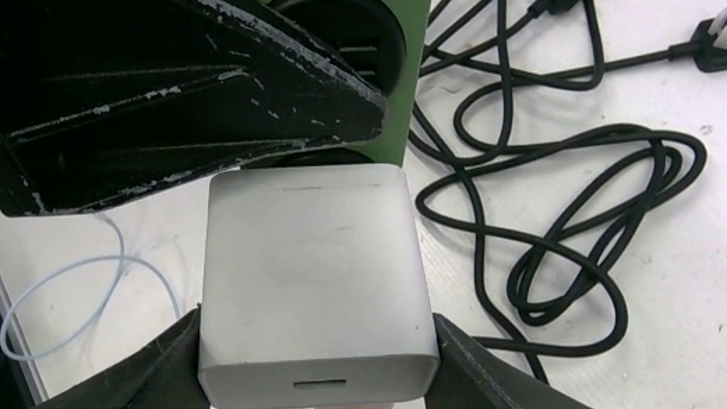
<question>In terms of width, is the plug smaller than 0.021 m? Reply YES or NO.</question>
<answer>NO</answer>
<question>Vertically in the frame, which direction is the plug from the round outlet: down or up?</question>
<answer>down</answer>
